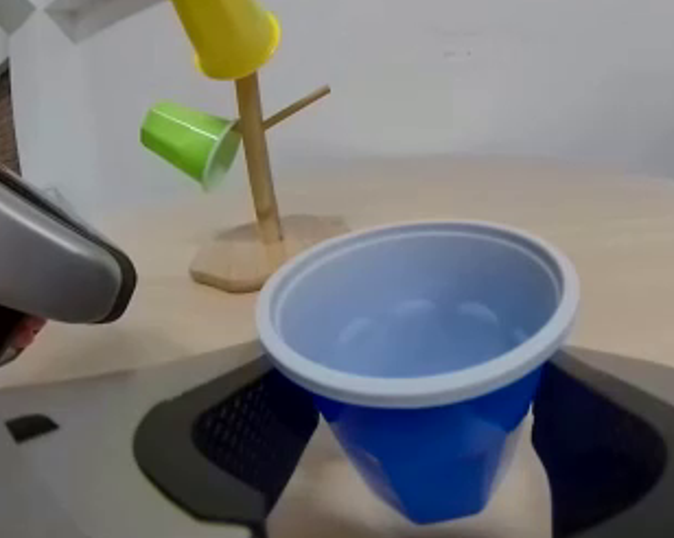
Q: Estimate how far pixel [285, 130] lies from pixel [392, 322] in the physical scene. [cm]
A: Around 90.3 cm, point to point.
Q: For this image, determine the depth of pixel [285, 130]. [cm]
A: Estimated at 90.6 cm.
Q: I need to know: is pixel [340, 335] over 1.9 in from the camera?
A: Yep.
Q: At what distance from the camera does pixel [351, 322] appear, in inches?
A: Its depth is about 4.7 in.
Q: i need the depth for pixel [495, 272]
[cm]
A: 9.8 cm or so.
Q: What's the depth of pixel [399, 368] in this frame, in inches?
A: Depth: 4.8 in.
